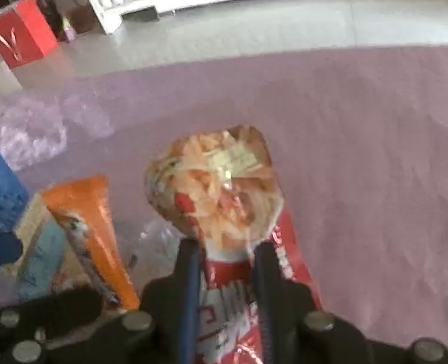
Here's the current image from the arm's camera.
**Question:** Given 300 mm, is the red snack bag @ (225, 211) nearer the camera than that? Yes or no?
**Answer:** Yes

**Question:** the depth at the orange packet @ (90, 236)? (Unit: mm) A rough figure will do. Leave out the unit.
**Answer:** 184

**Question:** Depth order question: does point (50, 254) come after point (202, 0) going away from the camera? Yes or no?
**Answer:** No

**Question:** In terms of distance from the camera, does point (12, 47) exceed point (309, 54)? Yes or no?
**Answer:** Yes

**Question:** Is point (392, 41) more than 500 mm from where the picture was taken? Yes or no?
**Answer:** Yes

